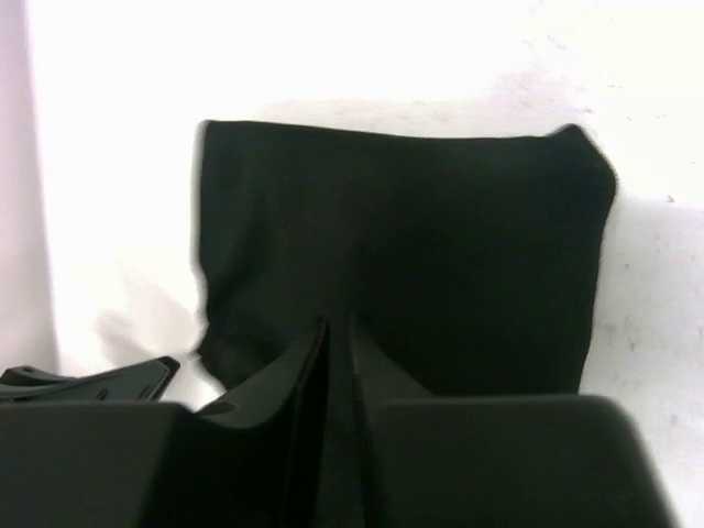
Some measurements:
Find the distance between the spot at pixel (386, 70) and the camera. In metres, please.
0.186m.
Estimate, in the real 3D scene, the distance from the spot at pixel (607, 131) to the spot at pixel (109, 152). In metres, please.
0.399m.
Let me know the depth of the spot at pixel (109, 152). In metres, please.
0.389m.
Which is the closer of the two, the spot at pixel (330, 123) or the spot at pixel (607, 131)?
The spot at pixel (607, 131).
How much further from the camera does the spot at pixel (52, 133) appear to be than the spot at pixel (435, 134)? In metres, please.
0.313m.
